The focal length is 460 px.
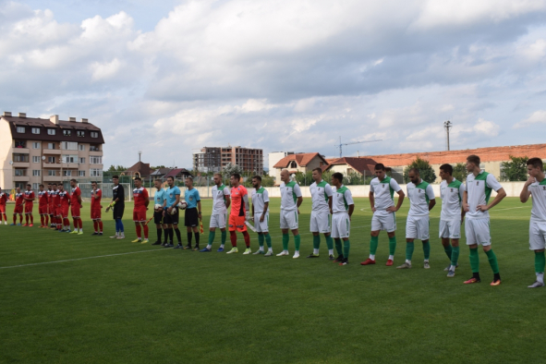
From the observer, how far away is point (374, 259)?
10551 mm

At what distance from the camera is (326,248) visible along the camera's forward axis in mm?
13016

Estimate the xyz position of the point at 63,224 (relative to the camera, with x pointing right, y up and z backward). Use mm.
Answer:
(-9511, -1958, -20921)

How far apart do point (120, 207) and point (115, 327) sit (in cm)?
1090

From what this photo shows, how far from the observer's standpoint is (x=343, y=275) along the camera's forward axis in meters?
8.99

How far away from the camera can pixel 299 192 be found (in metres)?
11.2

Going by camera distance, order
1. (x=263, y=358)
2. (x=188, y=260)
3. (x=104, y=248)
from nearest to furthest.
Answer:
(x=263, y=358) < (x=188, y=260) < (x=104, y=248)

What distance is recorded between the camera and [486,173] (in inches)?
309

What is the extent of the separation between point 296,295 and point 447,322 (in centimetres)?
249

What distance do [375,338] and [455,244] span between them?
4196 mm

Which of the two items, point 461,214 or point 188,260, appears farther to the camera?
point 188,260

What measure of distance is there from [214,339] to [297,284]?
10.4ft

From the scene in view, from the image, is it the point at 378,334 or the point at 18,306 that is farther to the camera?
the point at 18,306

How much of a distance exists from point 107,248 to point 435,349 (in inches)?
445

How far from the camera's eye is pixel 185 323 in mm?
5990

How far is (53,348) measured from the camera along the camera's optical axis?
5.16 meters

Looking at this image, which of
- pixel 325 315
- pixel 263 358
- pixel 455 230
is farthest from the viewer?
pixel 455 230

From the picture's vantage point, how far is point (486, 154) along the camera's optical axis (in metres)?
72.6

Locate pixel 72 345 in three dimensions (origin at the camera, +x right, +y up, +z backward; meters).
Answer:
(-2.30, -1.87, -5.27)

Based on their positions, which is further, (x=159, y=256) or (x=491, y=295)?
(x=159, y=256)

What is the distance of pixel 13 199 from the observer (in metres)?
56.8

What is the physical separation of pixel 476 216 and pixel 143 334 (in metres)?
5.68

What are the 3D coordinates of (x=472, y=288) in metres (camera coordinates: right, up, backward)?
(3.36, -1.80, -7.63)
